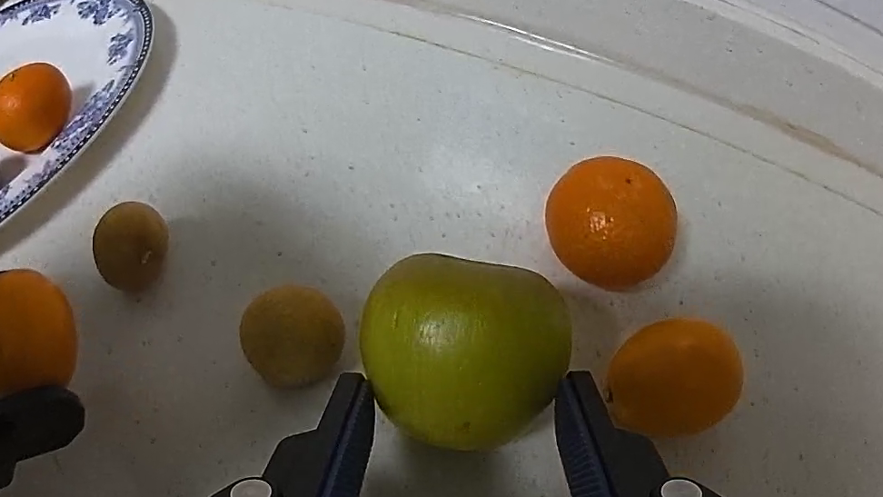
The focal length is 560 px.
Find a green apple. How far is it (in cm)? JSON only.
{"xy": [463, 342], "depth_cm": 11.0}
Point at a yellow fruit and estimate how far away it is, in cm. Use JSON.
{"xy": [292, 331], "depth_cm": 13.4}
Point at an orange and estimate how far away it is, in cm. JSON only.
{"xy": [610, 212], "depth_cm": 15.3}
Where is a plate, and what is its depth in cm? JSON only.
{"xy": [94, 31], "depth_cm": 23.9}
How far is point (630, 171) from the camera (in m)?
0.158
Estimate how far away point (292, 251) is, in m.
0.174
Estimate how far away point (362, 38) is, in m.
0.248
